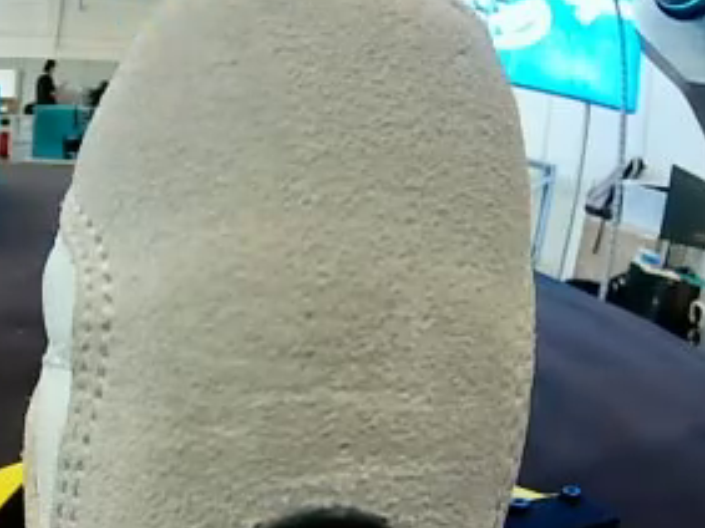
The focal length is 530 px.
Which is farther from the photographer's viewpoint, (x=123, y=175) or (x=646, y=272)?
(x=646, y=272)

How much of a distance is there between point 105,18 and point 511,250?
22.918 ft

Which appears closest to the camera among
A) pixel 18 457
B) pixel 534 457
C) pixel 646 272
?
pixel 18 457

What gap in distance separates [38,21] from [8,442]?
6898 millimetres

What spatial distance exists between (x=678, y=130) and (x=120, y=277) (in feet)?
10.650

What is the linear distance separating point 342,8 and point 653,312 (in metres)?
2.604

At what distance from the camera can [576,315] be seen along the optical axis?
0.433m

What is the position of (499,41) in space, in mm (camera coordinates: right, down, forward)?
(597, -836, 1848)

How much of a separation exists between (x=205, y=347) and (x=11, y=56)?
22.661ft

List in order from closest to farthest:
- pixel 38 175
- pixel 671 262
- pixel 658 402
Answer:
pixel 658 402 < pixel 38 175 < pixel 671 262

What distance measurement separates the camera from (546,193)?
330.9cm

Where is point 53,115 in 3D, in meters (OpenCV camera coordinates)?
(-0.838, -0.436, 1.291)

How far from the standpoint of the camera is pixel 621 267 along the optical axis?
266.2 centimetres

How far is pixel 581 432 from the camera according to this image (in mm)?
225

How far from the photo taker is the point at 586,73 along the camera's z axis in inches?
69.66

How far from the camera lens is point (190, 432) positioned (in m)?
0.053

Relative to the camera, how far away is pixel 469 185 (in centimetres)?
6.6

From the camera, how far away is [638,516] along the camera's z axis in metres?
0.162

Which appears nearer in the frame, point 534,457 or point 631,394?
point 534,457

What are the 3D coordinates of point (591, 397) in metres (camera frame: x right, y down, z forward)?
(0.136, 0.072, 0.266)

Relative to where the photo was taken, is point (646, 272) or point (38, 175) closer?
point (38, 175)

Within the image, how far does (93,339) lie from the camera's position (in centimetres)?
5.5
